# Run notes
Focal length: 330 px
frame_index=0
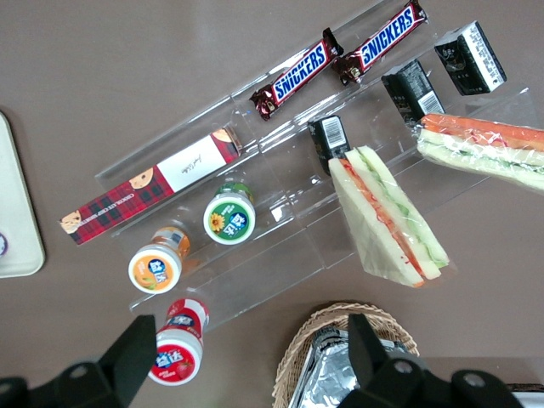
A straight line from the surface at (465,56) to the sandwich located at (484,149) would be 12 centimetres long.
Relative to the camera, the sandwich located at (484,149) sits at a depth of 31 centimetres.
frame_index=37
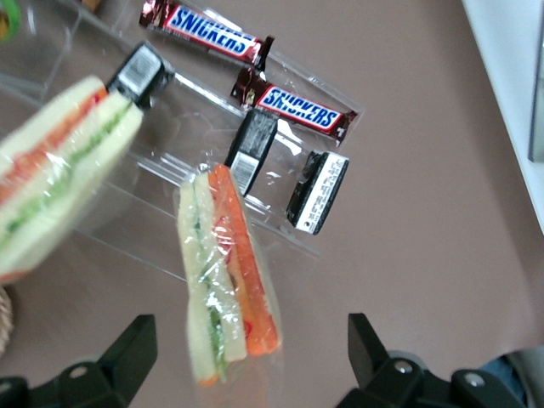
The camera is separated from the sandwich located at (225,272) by 21 centimetres.
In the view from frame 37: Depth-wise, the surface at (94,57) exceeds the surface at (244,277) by 16 centimetres.
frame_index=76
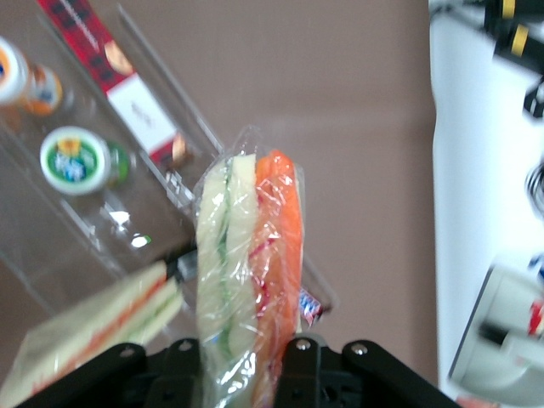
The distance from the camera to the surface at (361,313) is 54 centimetres.
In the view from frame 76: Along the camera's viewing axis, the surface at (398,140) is 53 centimetres out.
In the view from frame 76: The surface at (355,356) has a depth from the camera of 10 centimetres.
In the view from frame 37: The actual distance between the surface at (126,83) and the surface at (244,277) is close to 18 centimetres.
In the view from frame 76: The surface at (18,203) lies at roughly 44 centimetres from the camera.
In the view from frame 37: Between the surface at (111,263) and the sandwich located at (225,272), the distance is 27 centimetres.
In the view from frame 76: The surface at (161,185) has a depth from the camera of 46 centimetres.
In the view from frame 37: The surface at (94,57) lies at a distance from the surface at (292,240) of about 32 centimetres.
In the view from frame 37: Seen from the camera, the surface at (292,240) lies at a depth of 44 centimetres.
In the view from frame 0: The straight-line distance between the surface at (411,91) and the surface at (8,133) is 55 centimetres.
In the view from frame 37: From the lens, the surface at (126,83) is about 25 centimetres away.
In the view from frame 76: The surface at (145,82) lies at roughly 45 centimetres from the camera.
